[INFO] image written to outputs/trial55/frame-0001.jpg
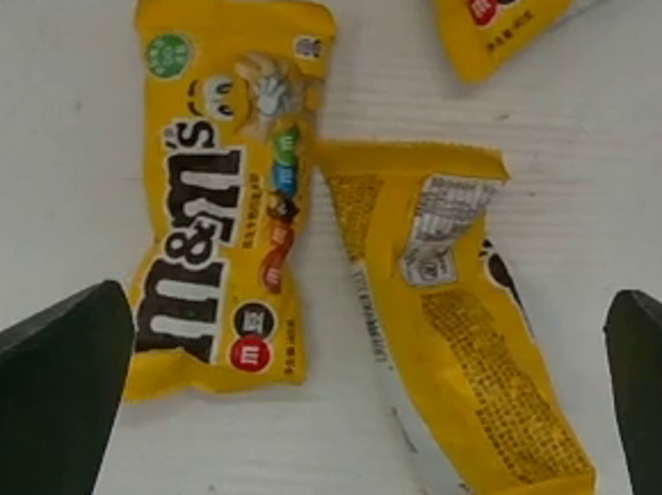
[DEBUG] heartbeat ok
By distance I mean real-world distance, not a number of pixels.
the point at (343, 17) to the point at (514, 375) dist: 13.1 cm
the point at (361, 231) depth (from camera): 27.3 cm
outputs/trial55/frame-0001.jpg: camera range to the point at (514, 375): 26.4 cm
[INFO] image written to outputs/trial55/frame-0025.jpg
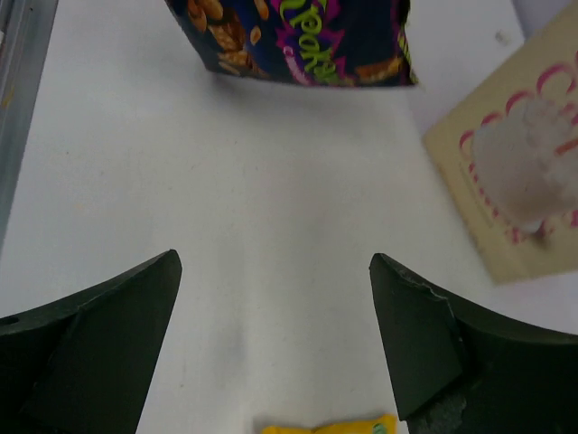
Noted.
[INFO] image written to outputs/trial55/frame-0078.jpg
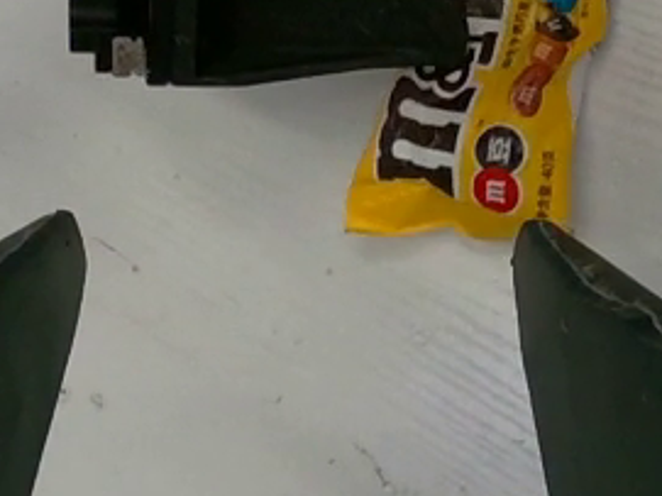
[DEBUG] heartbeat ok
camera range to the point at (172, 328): 32.0 cm
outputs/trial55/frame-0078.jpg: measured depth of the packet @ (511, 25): 24.4 cm
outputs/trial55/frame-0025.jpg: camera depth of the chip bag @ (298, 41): 28.9 cm
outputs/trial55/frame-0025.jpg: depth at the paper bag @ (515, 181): 35.2 cm
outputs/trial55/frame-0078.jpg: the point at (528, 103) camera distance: 24.6 cm
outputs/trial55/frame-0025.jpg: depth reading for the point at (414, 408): 10.0 cm
